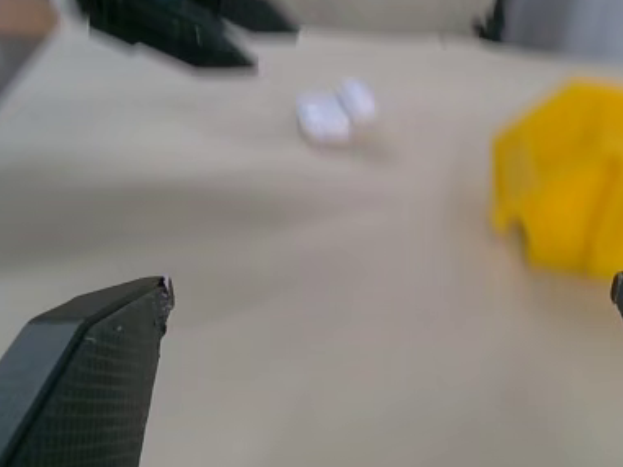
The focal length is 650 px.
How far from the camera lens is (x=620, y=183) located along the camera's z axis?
0.979 ft

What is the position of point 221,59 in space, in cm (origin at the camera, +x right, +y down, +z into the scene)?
(-4.5, -8.9, 33.9)

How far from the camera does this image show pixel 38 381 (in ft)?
0.221

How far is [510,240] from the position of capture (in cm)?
38.0

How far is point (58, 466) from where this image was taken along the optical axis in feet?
0.221

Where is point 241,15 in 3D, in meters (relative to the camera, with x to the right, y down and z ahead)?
(-0.041, -0.129, 0.392)

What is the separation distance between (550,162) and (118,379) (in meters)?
0.379

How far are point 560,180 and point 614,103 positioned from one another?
0.422 ft

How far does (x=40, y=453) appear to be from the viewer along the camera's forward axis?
64 millimetres

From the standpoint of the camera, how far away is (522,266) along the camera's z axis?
354 mm

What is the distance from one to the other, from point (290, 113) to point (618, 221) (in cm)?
28.1

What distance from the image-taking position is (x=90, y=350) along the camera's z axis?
0.246ft

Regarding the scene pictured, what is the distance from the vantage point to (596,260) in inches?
13.04

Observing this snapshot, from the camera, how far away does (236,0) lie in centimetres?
38.5

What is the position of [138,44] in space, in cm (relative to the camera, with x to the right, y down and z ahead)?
(-8.8, -9.7, 34.2)
